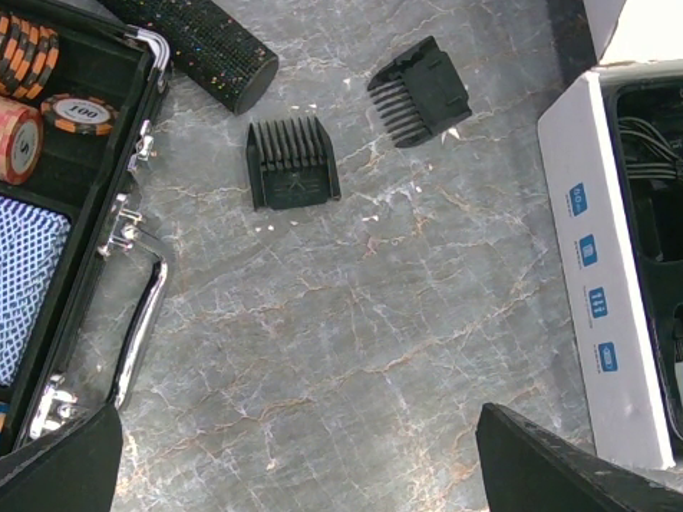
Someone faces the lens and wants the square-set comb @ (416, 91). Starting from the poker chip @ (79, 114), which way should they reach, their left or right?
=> left
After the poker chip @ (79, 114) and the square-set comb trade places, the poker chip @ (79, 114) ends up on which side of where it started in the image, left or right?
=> right
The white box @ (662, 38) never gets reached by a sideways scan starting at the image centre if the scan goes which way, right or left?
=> left
